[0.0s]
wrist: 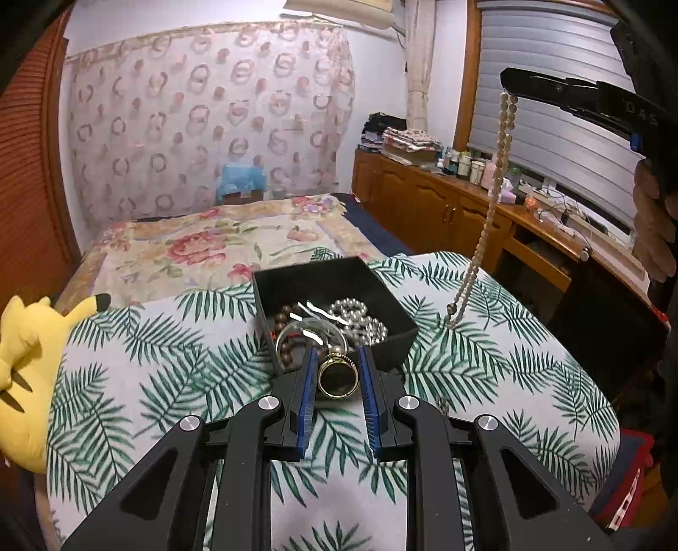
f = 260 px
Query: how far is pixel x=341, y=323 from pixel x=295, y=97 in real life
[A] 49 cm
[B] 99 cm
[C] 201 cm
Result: C
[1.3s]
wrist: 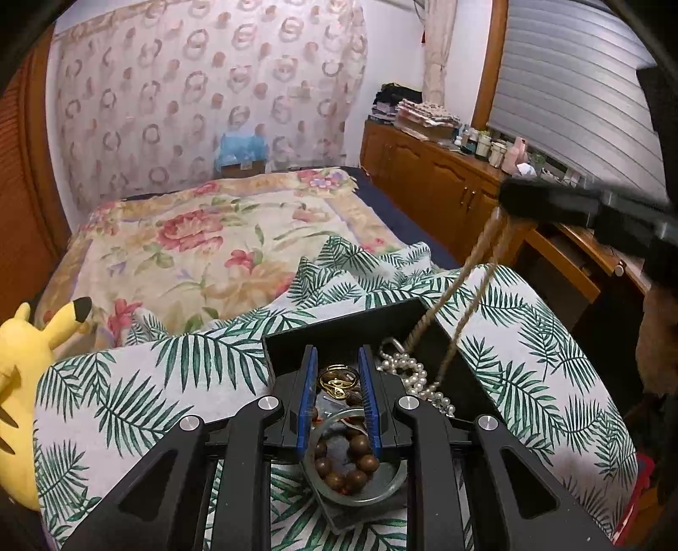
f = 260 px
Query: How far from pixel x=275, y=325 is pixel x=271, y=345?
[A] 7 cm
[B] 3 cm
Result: A
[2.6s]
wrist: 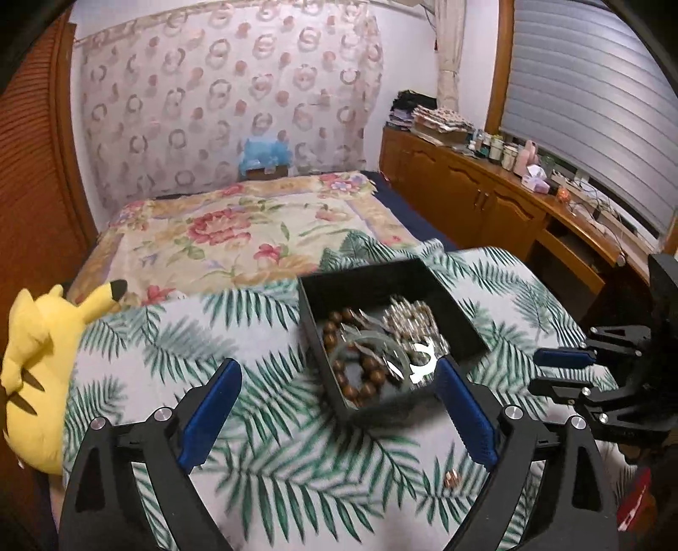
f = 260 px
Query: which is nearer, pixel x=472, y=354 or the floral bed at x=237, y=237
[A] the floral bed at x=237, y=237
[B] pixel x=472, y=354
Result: B
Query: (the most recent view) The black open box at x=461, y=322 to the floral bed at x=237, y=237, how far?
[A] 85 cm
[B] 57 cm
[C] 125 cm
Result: A
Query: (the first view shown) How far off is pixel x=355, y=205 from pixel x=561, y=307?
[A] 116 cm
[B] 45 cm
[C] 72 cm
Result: A
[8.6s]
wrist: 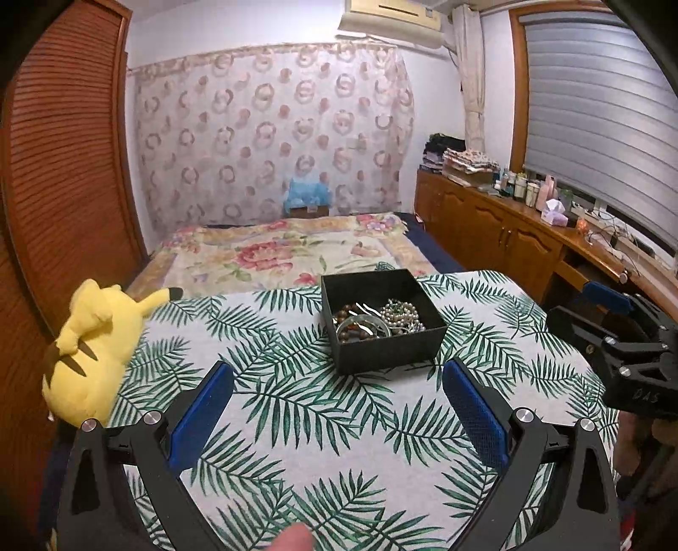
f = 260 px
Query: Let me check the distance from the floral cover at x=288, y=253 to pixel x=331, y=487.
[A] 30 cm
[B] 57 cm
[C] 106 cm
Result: C
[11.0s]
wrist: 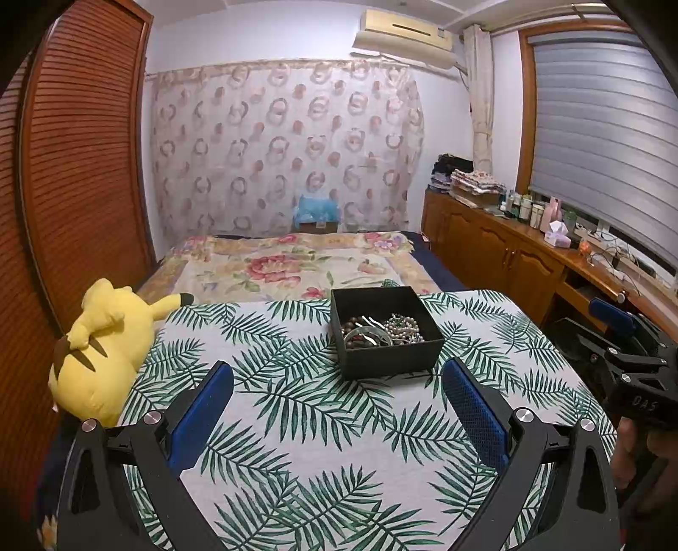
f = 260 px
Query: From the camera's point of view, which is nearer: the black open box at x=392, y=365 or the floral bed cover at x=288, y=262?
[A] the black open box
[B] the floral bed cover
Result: A
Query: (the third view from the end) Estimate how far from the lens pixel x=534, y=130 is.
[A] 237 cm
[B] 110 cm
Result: B
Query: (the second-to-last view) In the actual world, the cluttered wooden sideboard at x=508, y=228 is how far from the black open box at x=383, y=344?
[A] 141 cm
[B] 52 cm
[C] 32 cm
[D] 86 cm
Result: A
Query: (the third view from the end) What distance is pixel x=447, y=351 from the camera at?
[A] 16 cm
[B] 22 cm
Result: B
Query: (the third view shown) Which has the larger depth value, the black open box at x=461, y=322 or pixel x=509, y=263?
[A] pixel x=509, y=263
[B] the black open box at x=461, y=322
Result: A
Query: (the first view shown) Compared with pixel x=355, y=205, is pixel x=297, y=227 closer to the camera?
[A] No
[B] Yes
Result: B
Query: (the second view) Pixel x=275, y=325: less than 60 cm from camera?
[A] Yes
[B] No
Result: A
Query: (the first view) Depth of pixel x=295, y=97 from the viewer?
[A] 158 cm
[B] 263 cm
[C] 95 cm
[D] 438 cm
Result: A
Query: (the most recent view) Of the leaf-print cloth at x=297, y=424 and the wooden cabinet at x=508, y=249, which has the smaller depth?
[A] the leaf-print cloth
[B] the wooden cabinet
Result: A
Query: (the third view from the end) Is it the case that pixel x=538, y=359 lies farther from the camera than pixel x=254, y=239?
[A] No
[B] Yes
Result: A
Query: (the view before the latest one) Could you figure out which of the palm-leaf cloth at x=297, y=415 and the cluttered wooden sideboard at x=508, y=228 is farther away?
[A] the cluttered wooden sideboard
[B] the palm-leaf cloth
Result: A
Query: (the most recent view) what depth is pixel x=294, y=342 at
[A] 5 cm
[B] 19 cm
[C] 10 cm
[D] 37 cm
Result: D
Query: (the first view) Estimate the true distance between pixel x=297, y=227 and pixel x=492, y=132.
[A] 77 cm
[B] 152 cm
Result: B
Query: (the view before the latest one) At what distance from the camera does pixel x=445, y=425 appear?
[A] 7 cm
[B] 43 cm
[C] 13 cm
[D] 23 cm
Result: D
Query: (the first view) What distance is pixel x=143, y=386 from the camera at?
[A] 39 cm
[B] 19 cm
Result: B
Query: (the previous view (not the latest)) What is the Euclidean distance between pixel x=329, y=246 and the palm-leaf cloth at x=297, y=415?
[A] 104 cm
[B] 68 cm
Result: A
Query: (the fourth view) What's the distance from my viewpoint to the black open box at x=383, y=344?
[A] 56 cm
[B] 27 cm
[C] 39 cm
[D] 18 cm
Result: B
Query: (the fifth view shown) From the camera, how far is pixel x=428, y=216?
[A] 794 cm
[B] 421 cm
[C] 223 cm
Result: C
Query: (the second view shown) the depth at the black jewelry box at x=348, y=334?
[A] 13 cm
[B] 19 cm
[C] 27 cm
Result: B
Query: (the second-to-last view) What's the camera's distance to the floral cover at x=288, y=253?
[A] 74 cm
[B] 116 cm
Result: B
